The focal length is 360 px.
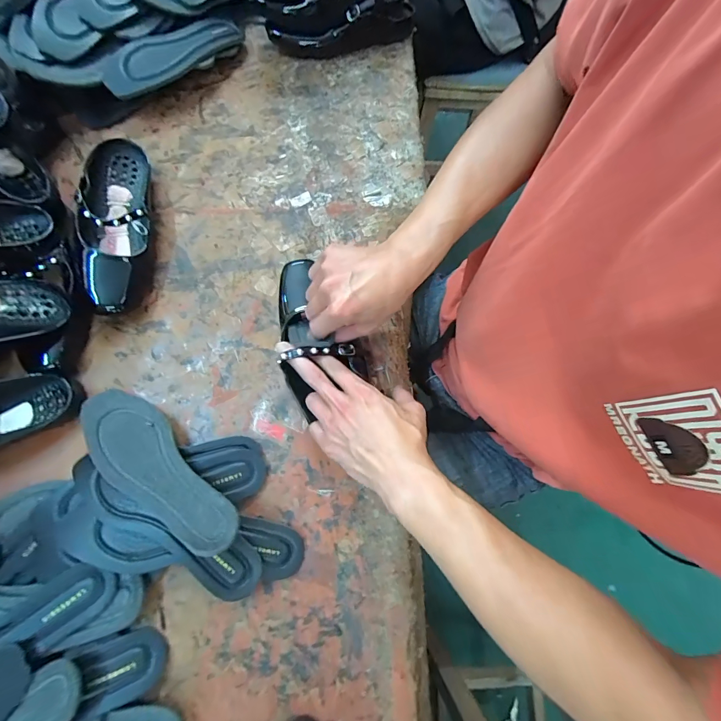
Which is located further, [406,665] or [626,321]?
[406,665]

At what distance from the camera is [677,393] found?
0.196 metres

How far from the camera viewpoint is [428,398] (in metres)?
0.630

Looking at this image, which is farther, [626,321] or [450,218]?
[450,218]

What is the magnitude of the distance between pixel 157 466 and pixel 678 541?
429mm

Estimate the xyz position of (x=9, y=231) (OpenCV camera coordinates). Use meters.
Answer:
(-0.403, -0.148, 0.409)

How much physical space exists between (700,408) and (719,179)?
0.111 metres

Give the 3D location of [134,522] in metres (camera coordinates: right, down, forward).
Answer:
(-0.224, 0.161, 0.353)

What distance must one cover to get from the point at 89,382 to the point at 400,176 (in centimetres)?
47.7

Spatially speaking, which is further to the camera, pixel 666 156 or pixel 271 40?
pixel 271 40

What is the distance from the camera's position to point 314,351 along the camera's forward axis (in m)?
0.376

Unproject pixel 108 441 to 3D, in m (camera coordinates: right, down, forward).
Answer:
(-0.265, 0.085, 0.375)

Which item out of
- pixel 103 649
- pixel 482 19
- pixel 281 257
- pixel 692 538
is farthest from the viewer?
pixel 482 19

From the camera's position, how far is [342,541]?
1.255ft

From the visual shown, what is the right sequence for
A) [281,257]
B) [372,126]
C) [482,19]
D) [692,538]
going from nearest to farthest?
[692,538]
[281,257]
[372,126]
[482,19]

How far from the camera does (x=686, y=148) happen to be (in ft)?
0.599

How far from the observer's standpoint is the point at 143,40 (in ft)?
1.634

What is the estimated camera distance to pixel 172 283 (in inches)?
18.15

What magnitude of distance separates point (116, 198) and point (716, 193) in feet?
1.918

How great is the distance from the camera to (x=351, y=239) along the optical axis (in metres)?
0.480

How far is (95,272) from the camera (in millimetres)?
413

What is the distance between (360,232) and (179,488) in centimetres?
37.1

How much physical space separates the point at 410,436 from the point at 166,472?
0.824 ft
